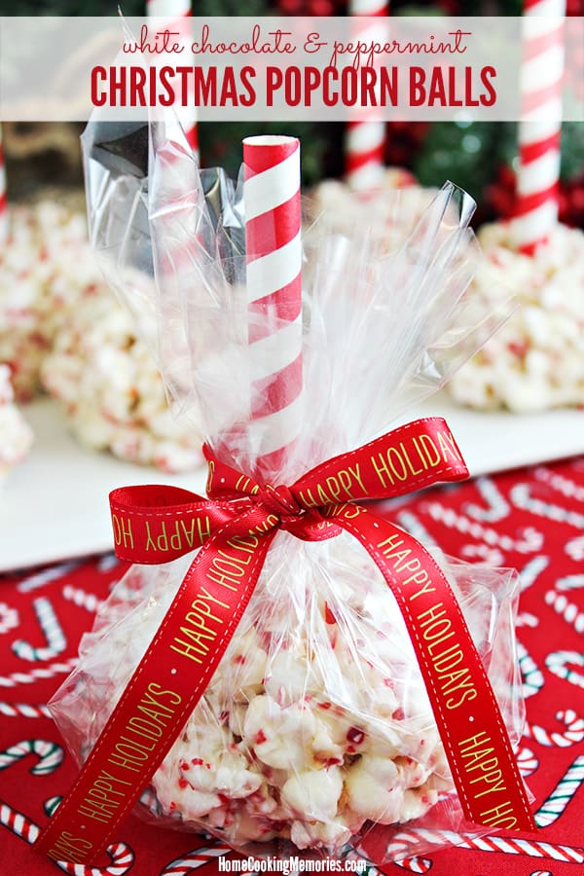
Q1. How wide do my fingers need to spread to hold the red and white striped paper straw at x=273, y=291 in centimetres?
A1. 1.2 cm

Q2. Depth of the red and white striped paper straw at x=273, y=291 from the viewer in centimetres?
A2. 38.8 cm

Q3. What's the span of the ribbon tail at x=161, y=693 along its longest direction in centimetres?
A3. 9.6 cm

